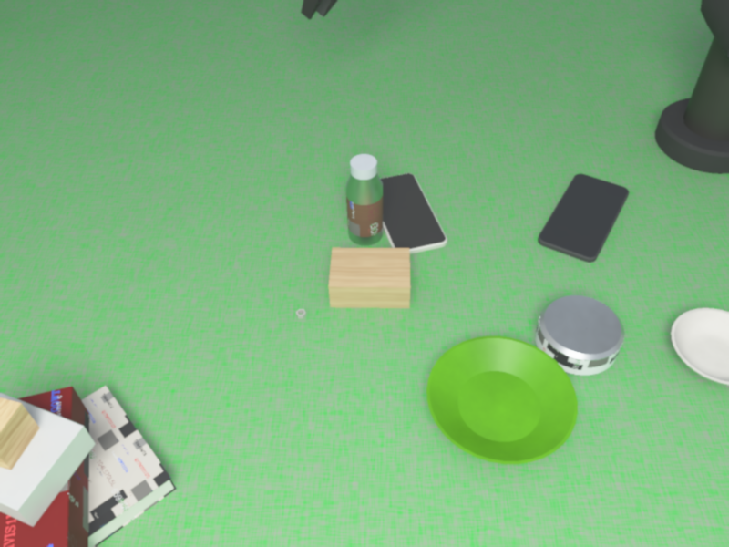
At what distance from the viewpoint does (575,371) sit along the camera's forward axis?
26.35 inches

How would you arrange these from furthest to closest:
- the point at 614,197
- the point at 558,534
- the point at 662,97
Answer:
the point at 662,97 → the point at 614,197 → the point at 558,534

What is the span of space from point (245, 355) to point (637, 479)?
40.0 centimetres

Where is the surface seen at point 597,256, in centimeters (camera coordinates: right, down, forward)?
(27.5, -2.0, 78.2)

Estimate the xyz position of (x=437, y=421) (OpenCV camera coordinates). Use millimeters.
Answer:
(69, 139, 621)

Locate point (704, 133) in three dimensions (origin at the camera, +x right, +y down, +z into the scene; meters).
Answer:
(0.453, -0.186, 0.883)

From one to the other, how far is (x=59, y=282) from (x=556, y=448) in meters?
0.583

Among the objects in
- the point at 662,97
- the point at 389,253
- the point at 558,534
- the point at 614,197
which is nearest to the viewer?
the point at 558,534

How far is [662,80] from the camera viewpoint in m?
1.050

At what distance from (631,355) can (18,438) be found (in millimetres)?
577

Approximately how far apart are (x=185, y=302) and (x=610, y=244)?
50.9 centimetres

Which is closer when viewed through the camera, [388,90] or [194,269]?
[194,269]

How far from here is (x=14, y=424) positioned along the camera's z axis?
0.503m

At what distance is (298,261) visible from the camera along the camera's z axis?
797 mm

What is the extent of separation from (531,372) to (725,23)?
478mm

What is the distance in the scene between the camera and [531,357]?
674mm

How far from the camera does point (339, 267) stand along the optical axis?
2.430 ft

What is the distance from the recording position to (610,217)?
825 millimetres

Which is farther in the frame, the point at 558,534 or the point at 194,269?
the point at 194,269

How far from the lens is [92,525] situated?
561 millimetres

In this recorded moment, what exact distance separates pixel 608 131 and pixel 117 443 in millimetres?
768

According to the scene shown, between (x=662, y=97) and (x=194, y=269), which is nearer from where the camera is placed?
(x=194, y=269)

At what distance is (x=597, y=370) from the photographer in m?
0.668
